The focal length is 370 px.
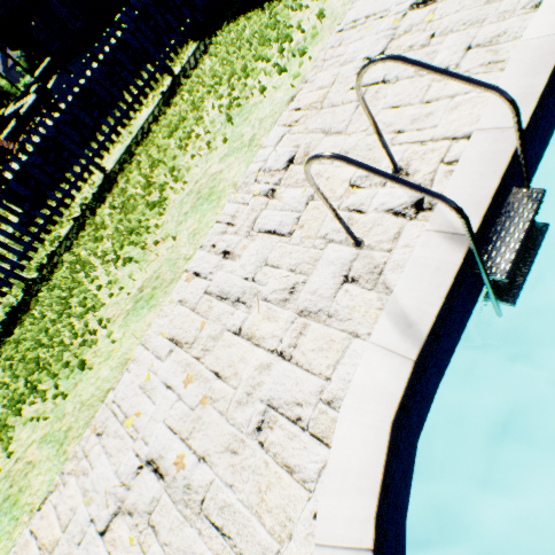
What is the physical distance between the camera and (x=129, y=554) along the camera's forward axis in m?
2.57

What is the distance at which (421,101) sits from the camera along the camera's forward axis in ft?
10.3

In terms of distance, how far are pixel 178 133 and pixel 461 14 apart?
14.5 feet

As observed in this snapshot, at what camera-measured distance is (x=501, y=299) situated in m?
2.45

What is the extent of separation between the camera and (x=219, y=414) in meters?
2.72

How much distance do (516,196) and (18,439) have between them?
5.61 m

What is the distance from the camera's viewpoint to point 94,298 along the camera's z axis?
16.7ft

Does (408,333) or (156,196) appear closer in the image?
(408,333)

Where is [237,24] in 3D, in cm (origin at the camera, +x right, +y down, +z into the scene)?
(-77, -483, 717)

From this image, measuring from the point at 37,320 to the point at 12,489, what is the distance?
2.61 meters

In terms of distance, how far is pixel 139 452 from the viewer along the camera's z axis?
302 cm

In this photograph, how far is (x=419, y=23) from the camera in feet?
12.1

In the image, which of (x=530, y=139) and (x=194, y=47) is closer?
(x=530, y=139)

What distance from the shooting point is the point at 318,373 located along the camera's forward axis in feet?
7.94

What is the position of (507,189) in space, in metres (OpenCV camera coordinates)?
(1.61, -0.61, 2.62)

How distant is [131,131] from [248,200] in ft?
18.2

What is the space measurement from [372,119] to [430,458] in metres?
2.46

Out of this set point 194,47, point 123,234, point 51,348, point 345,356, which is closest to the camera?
point 345,356

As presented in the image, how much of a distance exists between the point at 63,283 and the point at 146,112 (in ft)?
14.0

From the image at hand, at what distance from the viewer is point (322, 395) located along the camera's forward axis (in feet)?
7.62

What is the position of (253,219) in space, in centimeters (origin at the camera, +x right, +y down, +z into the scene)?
(-24, -58, 370)

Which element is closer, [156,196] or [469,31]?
[469,31]

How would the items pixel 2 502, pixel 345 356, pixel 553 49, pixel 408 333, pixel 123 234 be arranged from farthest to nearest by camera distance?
pixel 123 234 → pixel 2 502 → pixel 553 49 → pixel 345 356 → pixel 408 333
